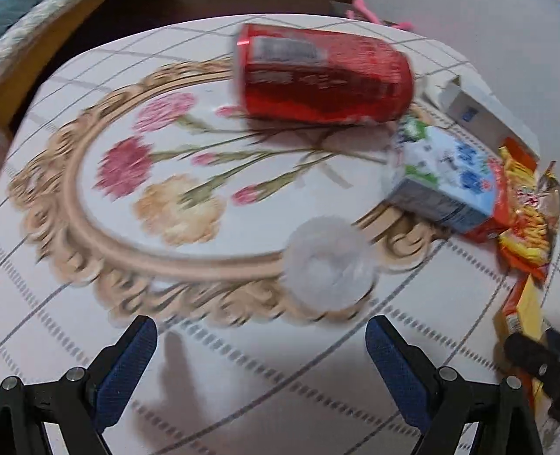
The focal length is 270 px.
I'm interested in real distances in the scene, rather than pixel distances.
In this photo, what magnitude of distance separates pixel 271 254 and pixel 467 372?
5.74 inches

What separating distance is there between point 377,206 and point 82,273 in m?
0.182

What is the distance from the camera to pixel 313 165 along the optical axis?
0.160 m

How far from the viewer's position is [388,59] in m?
0.127

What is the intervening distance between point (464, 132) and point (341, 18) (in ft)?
0.643

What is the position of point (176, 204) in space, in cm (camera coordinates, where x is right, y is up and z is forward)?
(-5.9, 1.4, 14.6)

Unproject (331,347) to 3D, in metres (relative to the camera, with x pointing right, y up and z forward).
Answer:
(0.027, -0.059, 0.123)

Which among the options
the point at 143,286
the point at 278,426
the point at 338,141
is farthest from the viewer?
the point at 338,141

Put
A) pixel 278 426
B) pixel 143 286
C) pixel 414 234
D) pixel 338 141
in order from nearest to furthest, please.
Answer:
1. pixel 278 426
2. pixel 143 286
3. pixel 414 234
4. pixel 338 141

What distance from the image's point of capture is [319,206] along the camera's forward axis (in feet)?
0.494

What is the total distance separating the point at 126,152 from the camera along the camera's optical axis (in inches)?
6.21

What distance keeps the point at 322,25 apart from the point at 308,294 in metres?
0.279

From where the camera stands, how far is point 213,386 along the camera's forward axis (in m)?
0.112

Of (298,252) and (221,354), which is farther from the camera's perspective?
(298,252)

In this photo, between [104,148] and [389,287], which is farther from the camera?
[104,148]

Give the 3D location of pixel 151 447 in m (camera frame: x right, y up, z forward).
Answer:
(-0.066, -0.117, 0.094)

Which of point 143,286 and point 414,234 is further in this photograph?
point 414,234

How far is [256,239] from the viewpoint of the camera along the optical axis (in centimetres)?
14.1

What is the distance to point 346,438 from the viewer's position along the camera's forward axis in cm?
10.5

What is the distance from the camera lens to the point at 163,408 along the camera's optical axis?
0.105 meters

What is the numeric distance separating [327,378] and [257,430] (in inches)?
1.76

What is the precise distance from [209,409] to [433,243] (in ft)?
0.519

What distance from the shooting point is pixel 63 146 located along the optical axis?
0.521 ft
